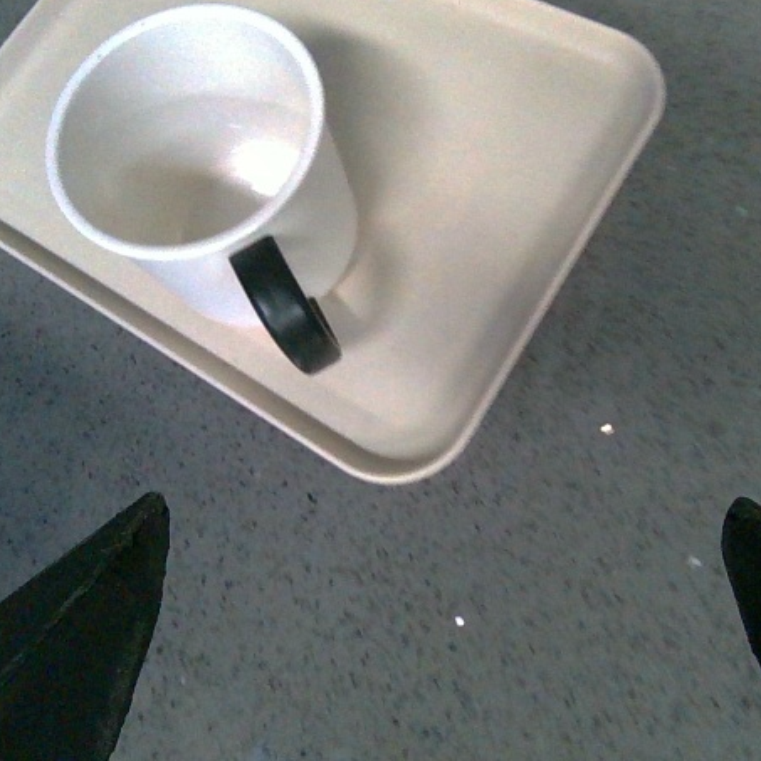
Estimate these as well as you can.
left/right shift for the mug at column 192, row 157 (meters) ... 0.097 to the left
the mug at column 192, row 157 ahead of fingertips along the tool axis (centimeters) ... 22.6
